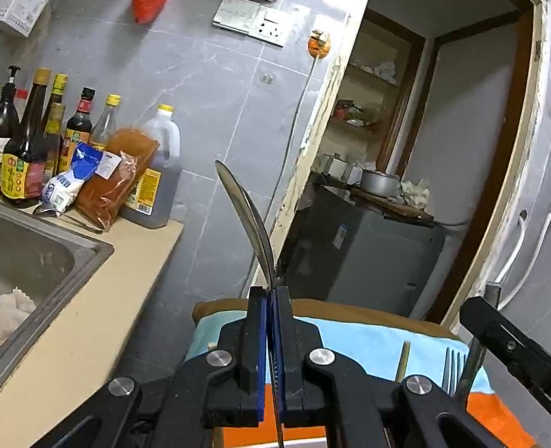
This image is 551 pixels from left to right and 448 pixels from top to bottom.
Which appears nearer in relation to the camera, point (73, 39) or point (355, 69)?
point (73, 39)

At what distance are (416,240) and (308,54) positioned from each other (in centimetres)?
92.0

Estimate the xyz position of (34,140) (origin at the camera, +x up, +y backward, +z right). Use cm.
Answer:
(15.4, -44.3, -44.9)

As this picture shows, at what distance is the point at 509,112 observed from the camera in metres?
0.85

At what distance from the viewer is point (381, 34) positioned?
1828 mm

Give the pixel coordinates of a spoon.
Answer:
(247,217)

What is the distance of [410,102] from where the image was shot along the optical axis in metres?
1.87

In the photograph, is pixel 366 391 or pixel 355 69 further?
pixel 355 69

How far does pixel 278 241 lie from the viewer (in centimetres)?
77.9

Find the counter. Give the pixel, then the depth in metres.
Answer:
(78, 319), 0.298 metres

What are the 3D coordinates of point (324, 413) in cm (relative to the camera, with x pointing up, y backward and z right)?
(-4.7, -6.7, 1.2)

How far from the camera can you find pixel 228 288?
31.07 inches

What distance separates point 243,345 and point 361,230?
113.8 cm

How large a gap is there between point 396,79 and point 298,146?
1641 mm

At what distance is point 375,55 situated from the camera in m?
1.91

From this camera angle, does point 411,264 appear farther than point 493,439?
Yes

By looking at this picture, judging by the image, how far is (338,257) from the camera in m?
1.26

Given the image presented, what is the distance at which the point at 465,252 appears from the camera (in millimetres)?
975

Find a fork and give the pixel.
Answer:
(452, 365)

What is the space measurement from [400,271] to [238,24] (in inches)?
44.49
